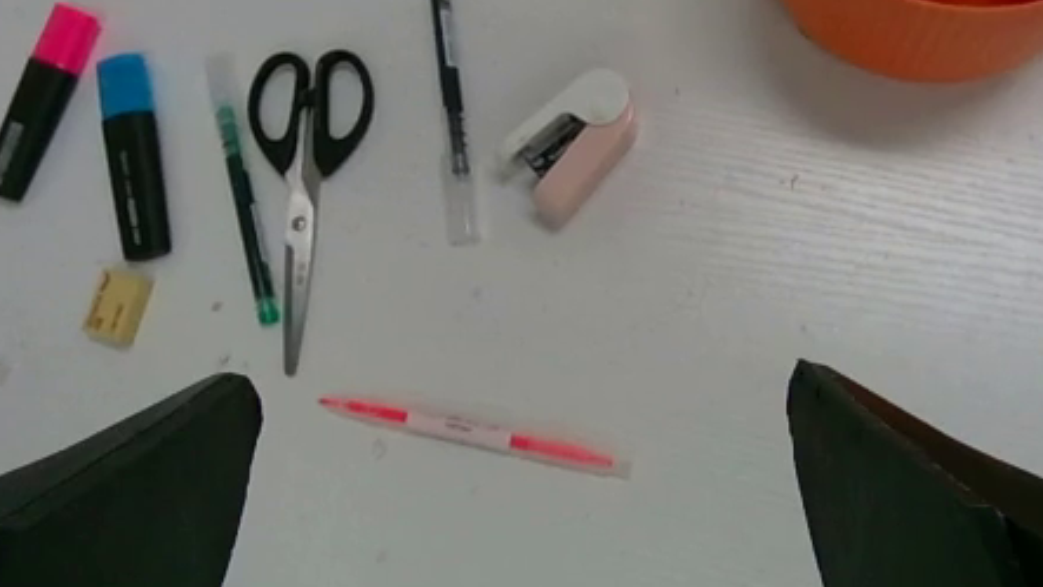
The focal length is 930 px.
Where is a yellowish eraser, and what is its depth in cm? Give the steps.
Pixel: (121, 305)
Edge pixels: (105, 344), (130, 270)
Size in pixels = √((130 - 105)² + (344 - 270)²) = 78 px
Actual size ≈ 3.7 cm
Distance from the camera = focal length · actual size / size in pixels = 930 · 3.7 / 78 = 44.1 cm
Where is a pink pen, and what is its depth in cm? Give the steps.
Pixel: (472, 434)
Edge pixels: (321, 400), (622, 466)
Size in pixels = √((622 - 321)² + (466 - 400)²) = 308 px
Actual size ≈ 14.1 cm
Distance from the camera = focal length · actual size / size in pixels = 930 · 14.1 / 308 = 42.6 cm
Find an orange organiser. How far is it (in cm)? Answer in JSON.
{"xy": [950, 15], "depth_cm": 32.2}
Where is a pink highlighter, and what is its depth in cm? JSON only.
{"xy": [43, 97], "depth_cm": 47.1}
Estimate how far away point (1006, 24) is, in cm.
32.7
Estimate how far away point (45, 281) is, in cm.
46.6
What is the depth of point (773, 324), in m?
0.402
